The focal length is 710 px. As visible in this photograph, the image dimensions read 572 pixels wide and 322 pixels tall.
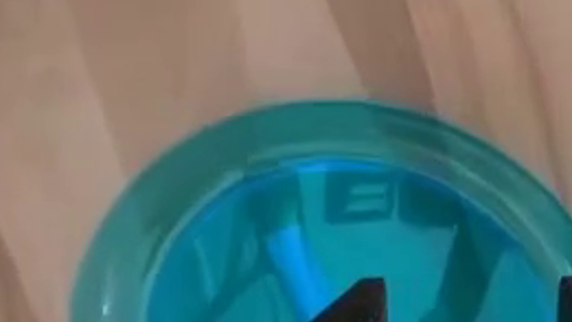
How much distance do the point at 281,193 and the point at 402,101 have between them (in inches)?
1.71

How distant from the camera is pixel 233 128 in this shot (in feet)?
0.682

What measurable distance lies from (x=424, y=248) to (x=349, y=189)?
2.7cm

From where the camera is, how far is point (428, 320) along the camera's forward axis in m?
0.200

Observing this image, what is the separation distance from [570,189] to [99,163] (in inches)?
5.34

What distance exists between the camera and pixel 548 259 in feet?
0.616

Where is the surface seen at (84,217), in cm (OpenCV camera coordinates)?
(-5.8, 1.7, 22.4)

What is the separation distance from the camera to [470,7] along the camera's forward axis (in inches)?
7.32

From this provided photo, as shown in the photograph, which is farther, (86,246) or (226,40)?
(86,246)

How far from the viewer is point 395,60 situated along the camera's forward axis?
7.60 inches

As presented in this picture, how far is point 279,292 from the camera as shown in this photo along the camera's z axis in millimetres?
211

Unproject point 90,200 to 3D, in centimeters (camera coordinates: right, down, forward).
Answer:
(-5.6, 1.2, 22.3)

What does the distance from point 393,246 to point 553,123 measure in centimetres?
5.6

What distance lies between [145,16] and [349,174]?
7.2 centimetres

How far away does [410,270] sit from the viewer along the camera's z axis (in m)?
0.199

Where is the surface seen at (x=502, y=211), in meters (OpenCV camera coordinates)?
(0.060, 0.014, 0.190)

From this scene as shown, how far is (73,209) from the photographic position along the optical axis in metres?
0.225

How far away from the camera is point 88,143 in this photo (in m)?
0.221

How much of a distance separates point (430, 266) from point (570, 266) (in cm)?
3.9

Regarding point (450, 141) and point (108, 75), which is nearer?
point (450, 141)

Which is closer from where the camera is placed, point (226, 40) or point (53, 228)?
point (226, 40)
